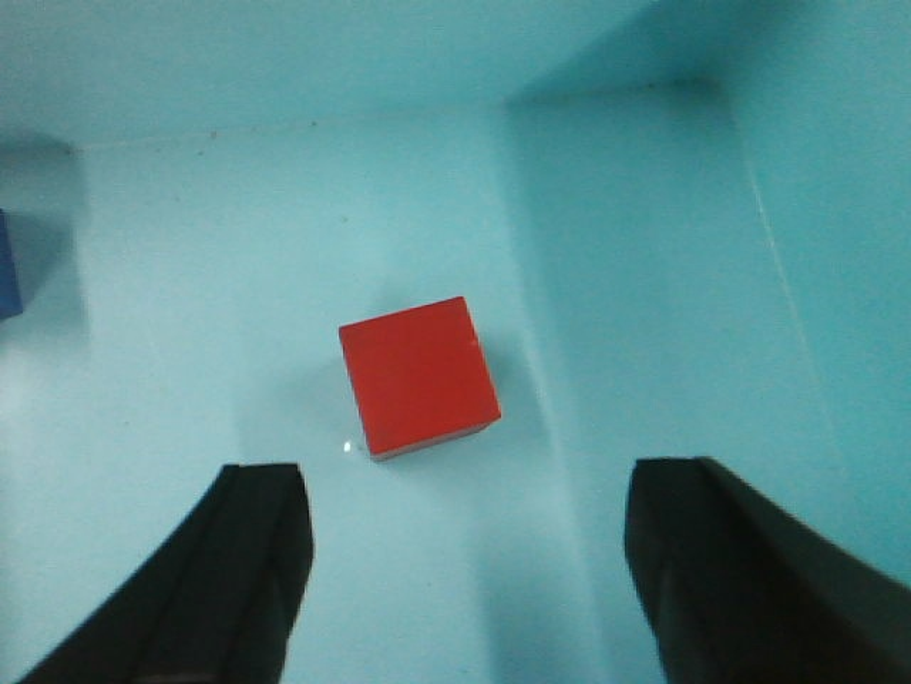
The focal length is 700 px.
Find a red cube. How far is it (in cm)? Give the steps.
Position in the image: (424, 392)
Opposite edges: (403, 311), (438, 442)
Span in pixels = sqrt((438 - 403)^2 + (442 - 311)^2) = 136 px
True span ≈ 3.7 cm
Depth = focal length * true span / span in pixels = 700 * 3.7 / 136 = 19.0 cm
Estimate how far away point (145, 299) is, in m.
0.222
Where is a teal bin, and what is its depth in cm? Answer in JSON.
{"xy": [659, 191], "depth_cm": 25.5}
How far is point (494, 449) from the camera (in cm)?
22.4
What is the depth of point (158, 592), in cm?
8.1
